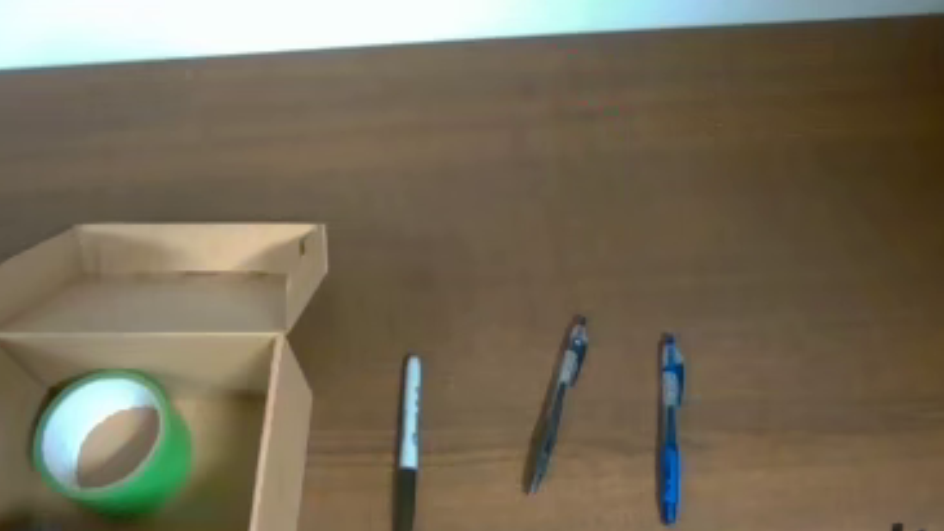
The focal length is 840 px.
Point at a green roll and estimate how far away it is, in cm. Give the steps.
Pixel: (109, 393)
Opposite edges: (34, 443), (189, 443)
Apparent size = 189 - 34 = 155 px
Actual size ~ 9.7 cm
Distance from the camera = focal length * actual size / apparent size = 840 * 9.7 / 155 = 52.6 cm
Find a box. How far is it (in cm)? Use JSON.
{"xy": [166, 300], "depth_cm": 59.6}
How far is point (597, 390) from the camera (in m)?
0.618
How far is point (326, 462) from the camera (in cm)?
59.0
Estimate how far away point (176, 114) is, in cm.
76.2
